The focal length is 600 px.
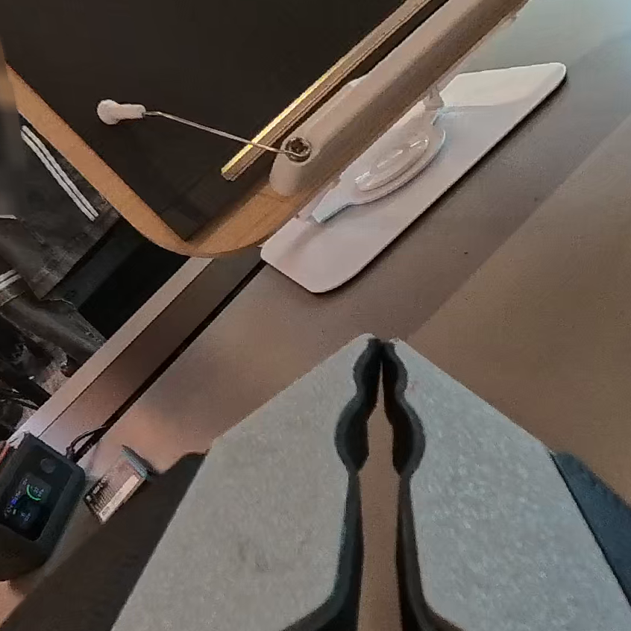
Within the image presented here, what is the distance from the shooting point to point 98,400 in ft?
1.686

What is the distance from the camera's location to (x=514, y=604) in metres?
0.066

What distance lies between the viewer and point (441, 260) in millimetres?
331

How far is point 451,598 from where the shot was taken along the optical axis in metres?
0.067

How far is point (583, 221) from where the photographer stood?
27.6 centimetres

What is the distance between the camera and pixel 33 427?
0.567m

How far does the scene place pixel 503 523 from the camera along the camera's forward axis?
0.255 feet
